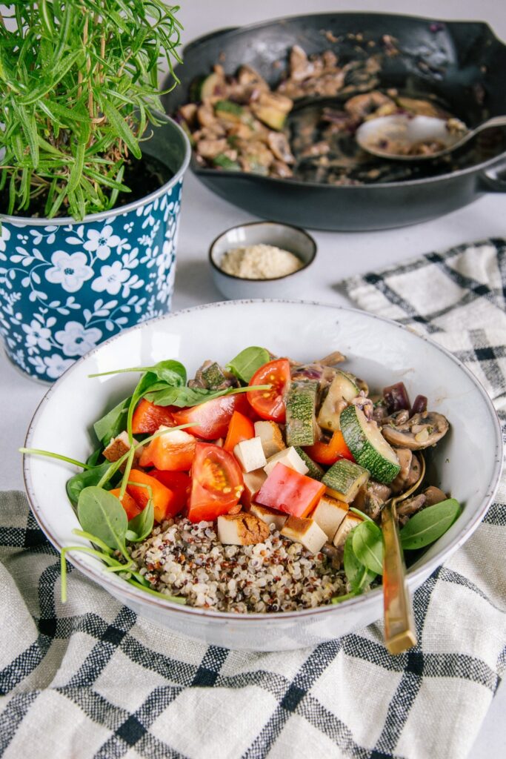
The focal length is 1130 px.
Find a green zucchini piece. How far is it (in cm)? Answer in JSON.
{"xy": [369, 445], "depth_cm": 56.7}
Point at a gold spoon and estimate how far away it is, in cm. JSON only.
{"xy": [397, 578], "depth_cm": 50.2}
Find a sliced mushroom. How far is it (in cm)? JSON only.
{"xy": [414, 430], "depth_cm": 59.3}
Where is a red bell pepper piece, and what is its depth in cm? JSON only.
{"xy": [290, 492], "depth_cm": 55.3}
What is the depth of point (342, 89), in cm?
100.8
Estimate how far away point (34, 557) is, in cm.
60.4
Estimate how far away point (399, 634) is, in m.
0.474
